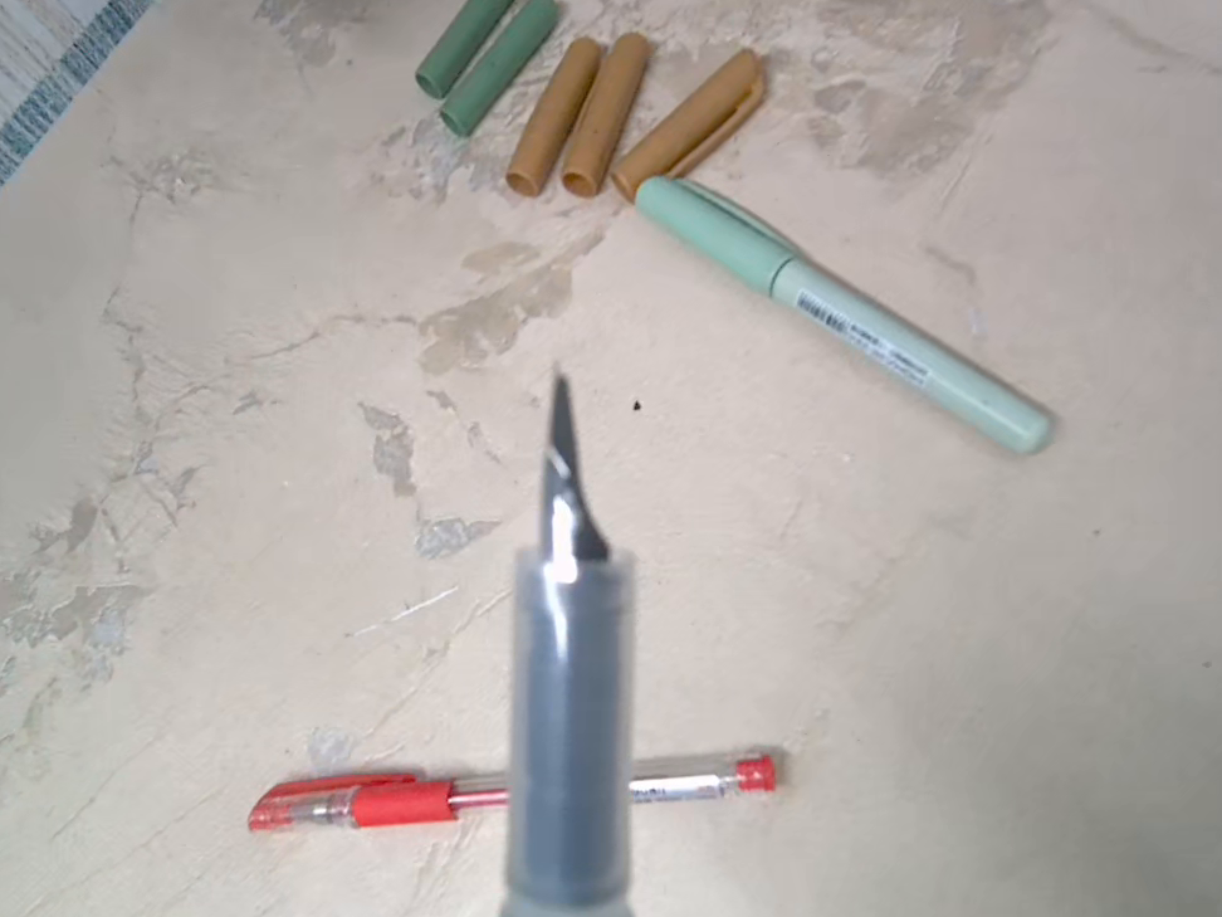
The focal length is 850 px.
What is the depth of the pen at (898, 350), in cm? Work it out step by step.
Actual span: about 13.5 cm
Opposite edges: (647, 181), (1041, 446)
Span in pixels = sqrt((1041 - 647)^2 + (446 - 181)^2) = 475 px
Distance = focal length * actual span / span in pixels = 850 * 13.5 / 475 = 24.2 cm
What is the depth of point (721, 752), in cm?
21.1
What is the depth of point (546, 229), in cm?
29.4
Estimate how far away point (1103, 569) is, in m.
0.19
